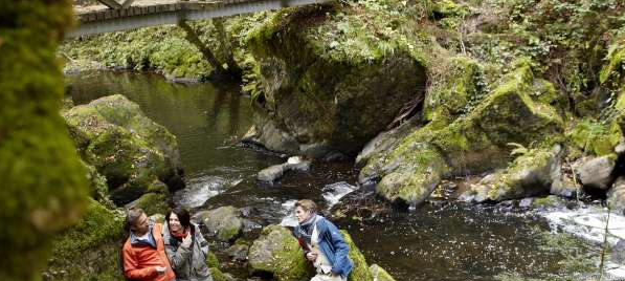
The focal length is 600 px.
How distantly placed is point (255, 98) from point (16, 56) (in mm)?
17007

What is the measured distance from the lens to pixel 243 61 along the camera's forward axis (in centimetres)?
2650

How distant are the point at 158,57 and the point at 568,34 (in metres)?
22.2

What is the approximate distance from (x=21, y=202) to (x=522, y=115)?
1273 centimetres

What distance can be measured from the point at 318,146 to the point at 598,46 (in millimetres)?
7405

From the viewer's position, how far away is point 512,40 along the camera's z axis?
15.3m

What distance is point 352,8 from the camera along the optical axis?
50.7ft

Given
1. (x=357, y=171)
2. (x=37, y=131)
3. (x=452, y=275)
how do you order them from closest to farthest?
(x=37, y=131) → (x=452, y=275) → (x=357, y=171)

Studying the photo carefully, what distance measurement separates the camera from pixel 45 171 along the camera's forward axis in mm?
1536

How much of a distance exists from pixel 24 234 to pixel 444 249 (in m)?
9.37

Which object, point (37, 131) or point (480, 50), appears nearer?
point (37, 131)

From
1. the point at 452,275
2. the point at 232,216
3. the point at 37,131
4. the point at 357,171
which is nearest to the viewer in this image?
the point at 37,131

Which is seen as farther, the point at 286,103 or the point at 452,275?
the point at 286,103

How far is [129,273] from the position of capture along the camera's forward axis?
6.90 metres

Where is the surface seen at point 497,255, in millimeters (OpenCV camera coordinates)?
(3105, 1920, 9793)

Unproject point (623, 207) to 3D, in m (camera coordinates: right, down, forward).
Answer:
(5.78, 1.24, 10.71)

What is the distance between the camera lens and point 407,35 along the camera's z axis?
50.4 feet

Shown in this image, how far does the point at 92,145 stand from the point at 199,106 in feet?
35.1

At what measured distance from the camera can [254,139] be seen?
17623 mm

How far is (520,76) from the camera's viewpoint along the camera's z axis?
13810mm

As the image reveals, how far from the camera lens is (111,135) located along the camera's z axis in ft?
42.3

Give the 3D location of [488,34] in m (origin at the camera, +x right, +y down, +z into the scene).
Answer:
(4.76, -2.87, 15.89)

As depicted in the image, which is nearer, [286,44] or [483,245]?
[483,245]
